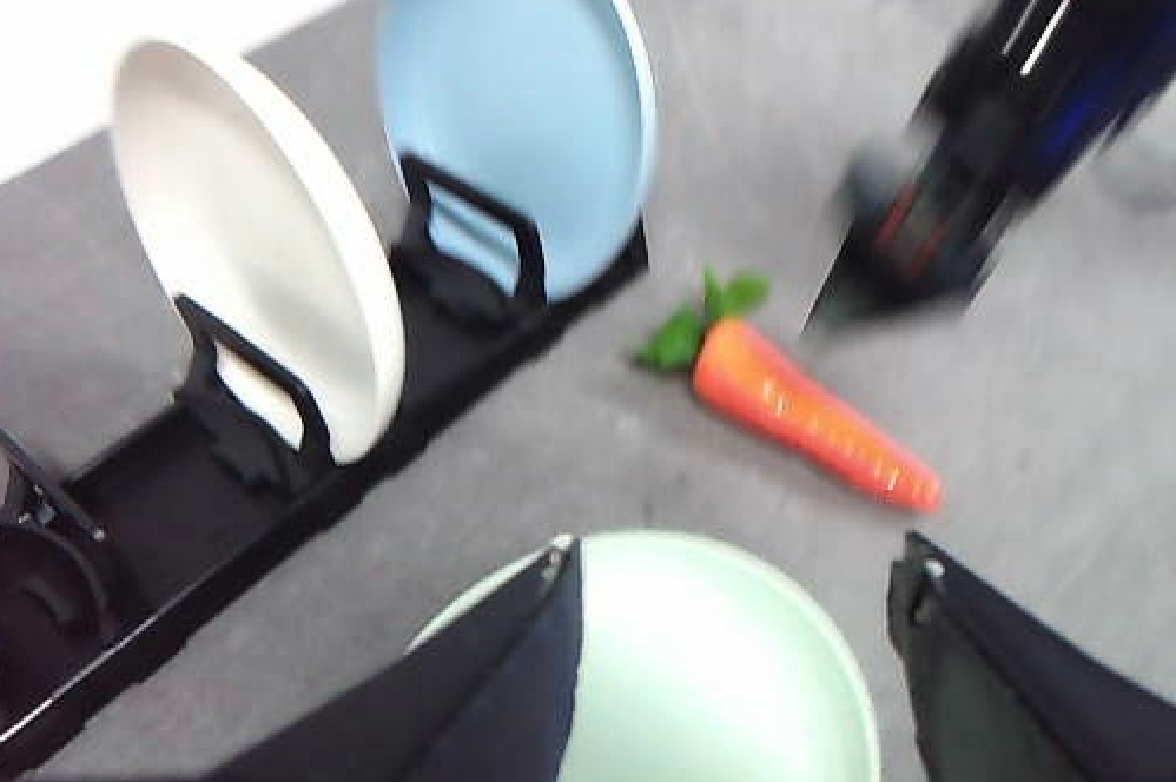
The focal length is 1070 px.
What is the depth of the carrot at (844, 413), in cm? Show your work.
True size ≈ 15.8 cm
Edge pixels: (683, 309), (935, 471)
Apparent size = √((935 - 683)² + (471 - 309)²) = 300 px
Distance = focal length × true size / apparent size = 1070 × 15.8 / 300 = 56.4 cm
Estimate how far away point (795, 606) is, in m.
0.460
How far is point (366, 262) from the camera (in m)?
0.427
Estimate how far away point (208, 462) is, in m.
0.541
